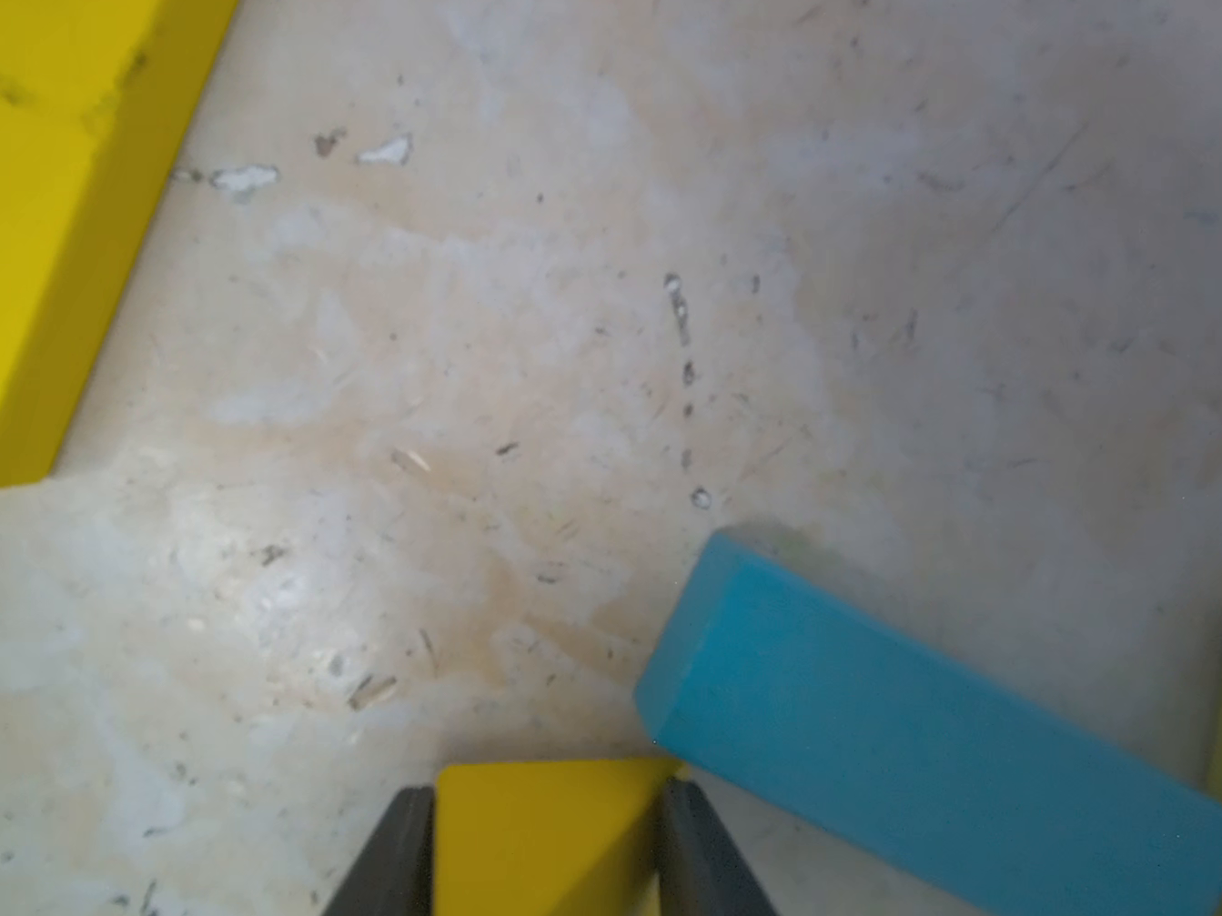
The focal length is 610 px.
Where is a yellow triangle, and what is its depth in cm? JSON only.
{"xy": [585, 842], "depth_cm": 7.6}
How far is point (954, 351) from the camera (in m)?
0.094
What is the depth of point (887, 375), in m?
0.094
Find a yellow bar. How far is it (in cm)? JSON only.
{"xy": [64, 5], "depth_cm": 7.4}
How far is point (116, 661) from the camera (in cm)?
9.5
